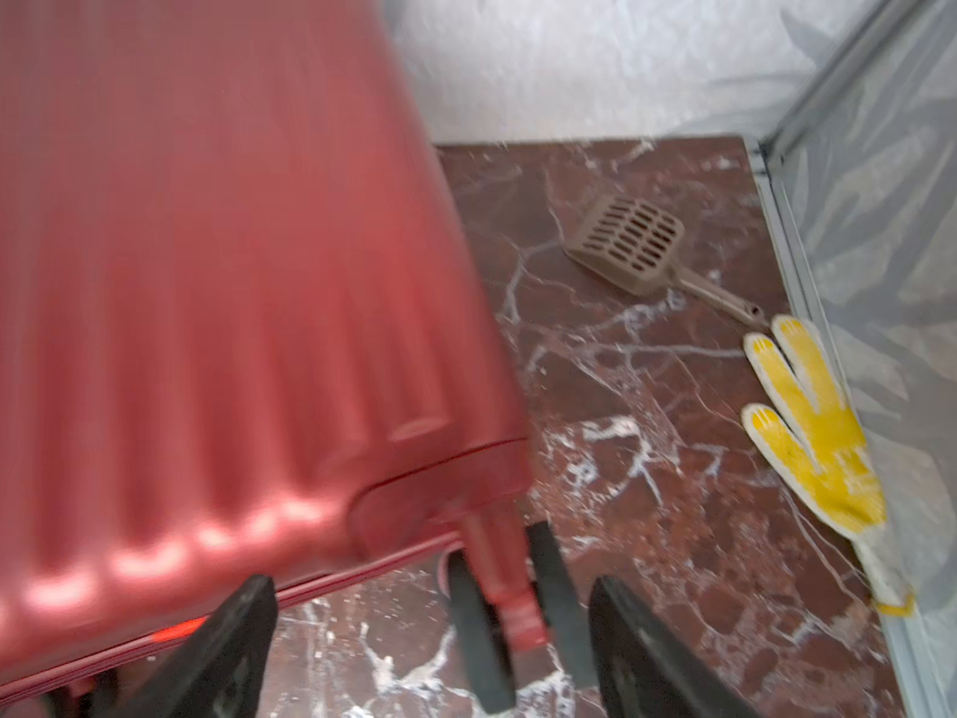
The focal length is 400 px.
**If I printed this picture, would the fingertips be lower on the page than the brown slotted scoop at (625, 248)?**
yes

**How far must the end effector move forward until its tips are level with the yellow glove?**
around 22.9 cm

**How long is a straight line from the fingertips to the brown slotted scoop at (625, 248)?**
around 40.7 cm

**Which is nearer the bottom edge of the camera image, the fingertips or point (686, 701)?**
point (686, 701)

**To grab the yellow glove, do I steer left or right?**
right

